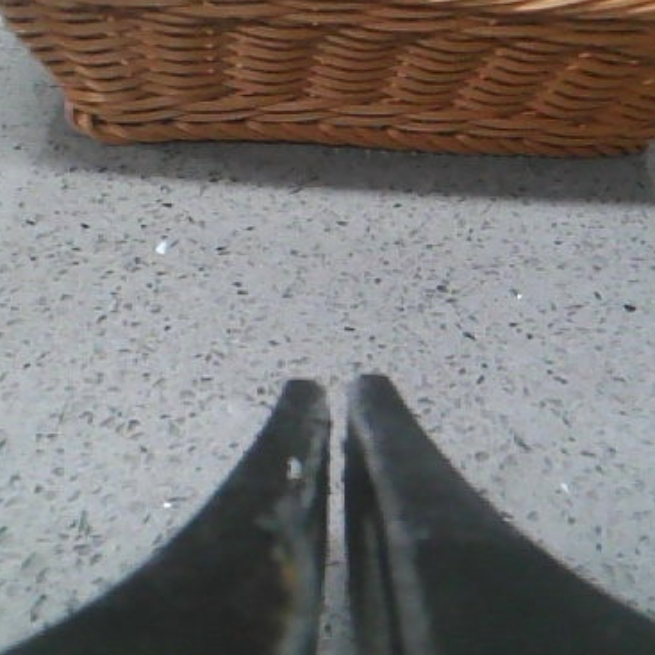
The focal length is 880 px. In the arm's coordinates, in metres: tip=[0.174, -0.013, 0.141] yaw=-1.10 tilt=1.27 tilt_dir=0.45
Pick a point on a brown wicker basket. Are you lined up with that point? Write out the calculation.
Brown wicker basket: at (373, 56)
Spot straight below the gripper: (301, 631)
Gap right in the picture ~ 0.010 m
Gap up in the picture ~ 0.132 m
Picture right, in the arm's axes = (cos(yaw), sin(yaw)) = (cos(-1.10), sin(-1.10)) = (0.454, -0.891)
Picture up, in the arm's axes = (-sin(yaw), cos(yaw)) = (0.891, 0.454)
Move = gap right * picture right + gap up * picture up = 0.010 * (0.454, -0.891) + 0.132 * (0.891, 0.454) = (0.122, 0.051) m
New position = tip + move = (0.174, -0.013) + (0.122, 0.051) = (0.296, 0.038) m
Distance to move = sqrt(0.122**2 + 0.051**2) = 0.132 m
Lined up (within 0.02 m)? 0.132 >= 0.02, so no
